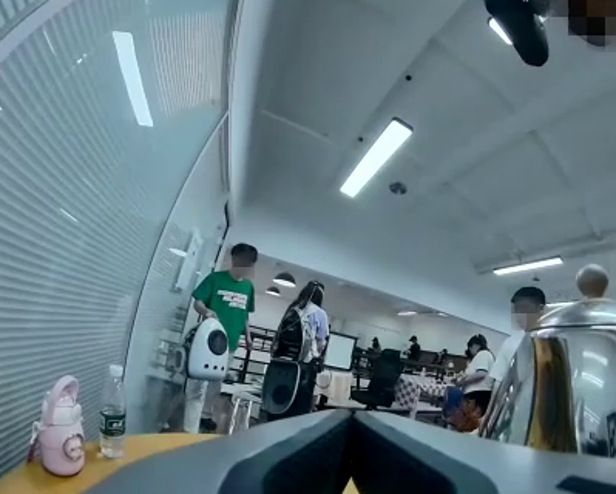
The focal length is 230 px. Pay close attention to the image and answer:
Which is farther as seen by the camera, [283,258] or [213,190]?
[283,258]

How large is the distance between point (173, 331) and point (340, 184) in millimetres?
3140

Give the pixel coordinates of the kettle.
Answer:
[590,380]

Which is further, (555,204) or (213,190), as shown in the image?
(555,204)

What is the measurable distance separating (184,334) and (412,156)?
3493 millimetres

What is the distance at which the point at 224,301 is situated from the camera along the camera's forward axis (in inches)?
81.06

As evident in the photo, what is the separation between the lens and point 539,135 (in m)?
1.864

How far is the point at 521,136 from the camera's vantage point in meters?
2.022

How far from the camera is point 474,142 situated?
241.4cm

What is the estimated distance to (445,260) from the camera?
4.563 m

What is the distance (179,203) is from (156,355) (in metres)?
1.047

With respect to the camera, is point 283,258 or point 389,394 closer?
point 389,394

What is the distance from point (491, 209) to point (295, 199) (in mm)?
3255

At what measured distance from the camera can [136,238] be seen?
0.960 m

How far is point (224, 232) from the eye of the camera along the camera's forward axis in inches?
122.53

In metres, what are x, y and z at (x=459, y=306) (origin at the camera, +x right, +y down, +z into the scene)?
(3.360, 1.220, 4.377)

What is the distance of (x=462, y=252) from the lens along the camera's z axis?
4552mm

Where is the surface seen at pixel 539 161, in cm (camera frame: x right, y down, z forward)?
(282.1, -129.5, 211.7)
